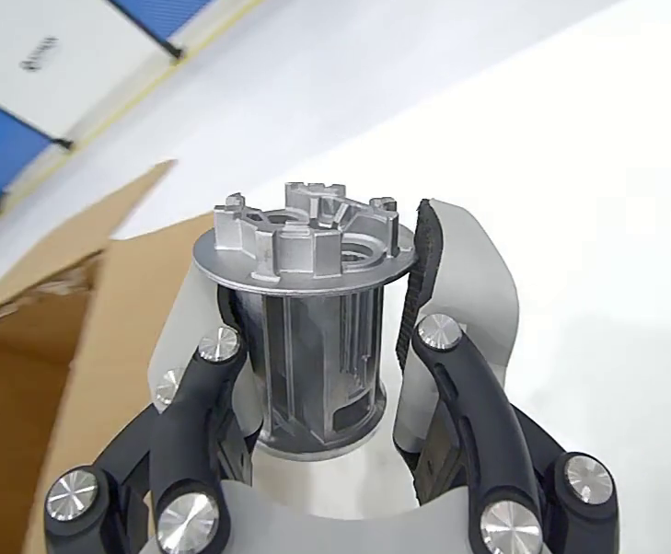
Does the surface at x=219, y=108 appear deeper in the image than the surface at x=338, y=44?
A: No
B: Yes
B
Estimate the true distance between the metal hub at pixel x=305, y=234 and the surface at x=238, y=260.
0.7 in
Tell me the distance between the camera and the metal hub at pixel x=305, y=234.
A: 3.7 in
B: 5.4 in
A
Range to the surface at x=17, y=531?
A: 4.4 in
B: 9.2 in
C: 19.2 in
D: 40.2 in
C
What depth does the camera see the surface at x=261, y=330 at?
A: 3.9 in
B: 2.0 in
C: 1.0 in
A
